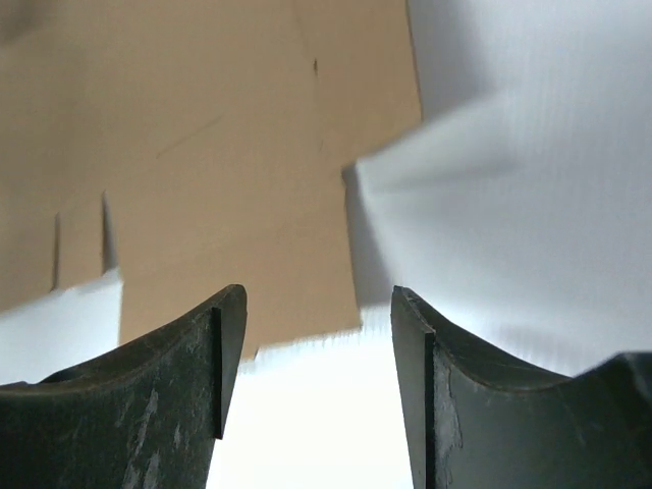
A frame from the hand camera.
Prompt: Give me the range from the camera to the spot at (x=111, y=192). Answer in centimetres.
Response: About 29.7 cm.

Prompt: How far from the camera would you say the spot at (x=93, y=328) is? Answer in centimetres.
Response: About 31.7 cm.

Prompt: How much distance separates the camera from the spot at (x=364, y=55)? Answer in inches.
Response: About 7.8 in.

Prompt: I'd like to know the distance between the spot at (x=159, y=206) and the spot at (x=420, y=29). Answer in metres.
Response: About 0.181 m.

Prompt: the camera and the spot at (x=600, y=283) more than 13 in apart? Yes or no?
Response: No.

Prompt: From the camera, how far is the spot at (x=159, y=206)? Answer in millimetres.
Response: About 273 mm.

